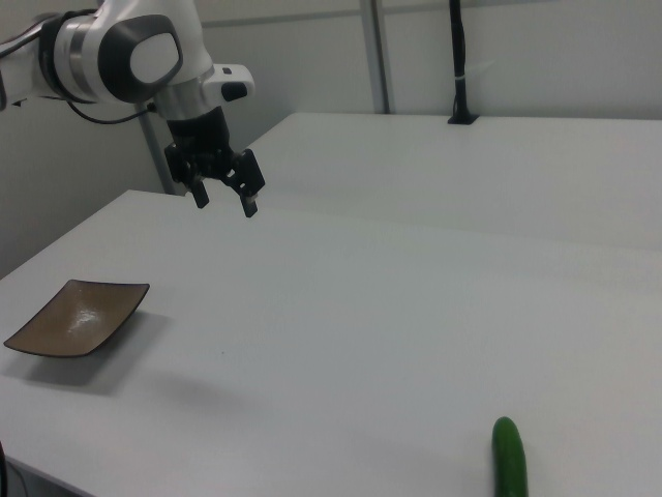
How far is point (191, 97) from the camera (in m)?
0.785
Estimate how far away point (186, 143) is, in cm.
83.0
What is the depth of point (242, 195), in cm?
87.8
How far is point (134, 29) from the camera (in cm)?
67.9
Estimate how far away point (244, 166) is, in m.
0.844
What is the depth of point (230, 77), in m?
0.802
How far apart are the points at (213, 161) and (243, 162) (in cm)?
5.1
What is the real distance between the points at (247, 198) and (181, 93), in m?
0.175
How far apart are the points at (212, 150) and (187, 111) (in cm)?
6.7
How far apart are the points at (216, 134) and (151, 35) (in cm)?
17.4
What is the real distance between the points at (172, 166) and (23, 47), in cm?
26.2
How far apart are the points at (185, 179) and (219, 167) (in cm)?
8.8
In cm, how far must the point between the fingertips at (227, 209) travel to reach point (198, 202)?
4.6
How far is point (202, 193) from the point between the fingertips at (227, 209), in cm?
4.8
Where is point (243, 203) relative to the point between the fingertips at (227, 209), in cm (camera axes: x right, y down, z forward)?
3.1, -0.6, -4.5
